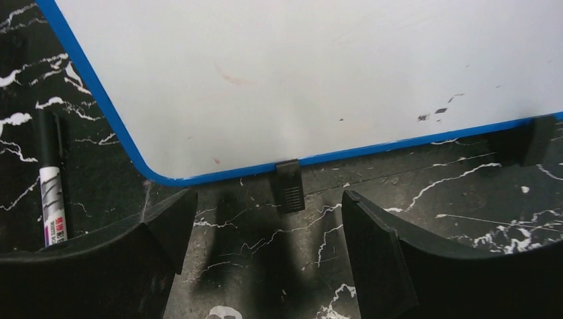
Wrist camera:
Prompt: In the camera image, does the marker at pixel column 46, row 119 fail to be on the gripper's left?
Response: no

Prompt: Should someone push the marker at pixel column 46, row 119 rightward, as the camera sees it, to bring it within the gripper's reach?
Response: yes

